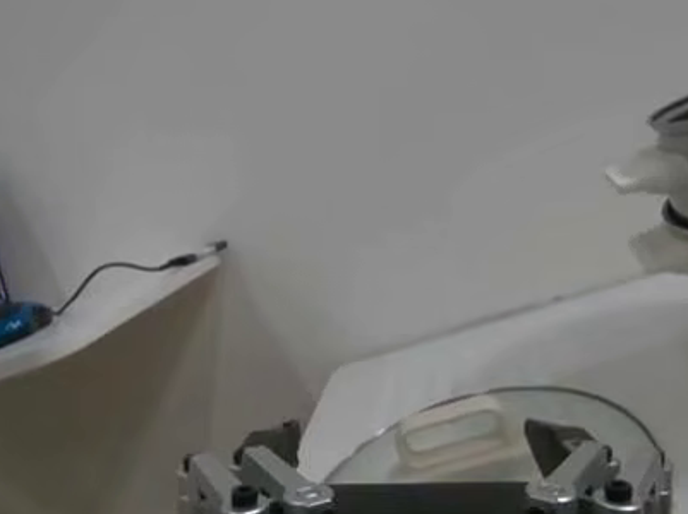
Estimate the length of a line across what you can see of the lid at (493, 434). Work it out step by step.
Physical size ≈ 24.6 cm
Edge pixels: (377, 436), (647, 432)
Size in the image = √((647 − 377)² + (436 − 432)²) = 270 px
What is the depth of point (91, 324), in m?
0.516
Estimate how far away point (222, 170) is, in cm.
74.4
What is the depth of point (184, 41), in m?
0.704
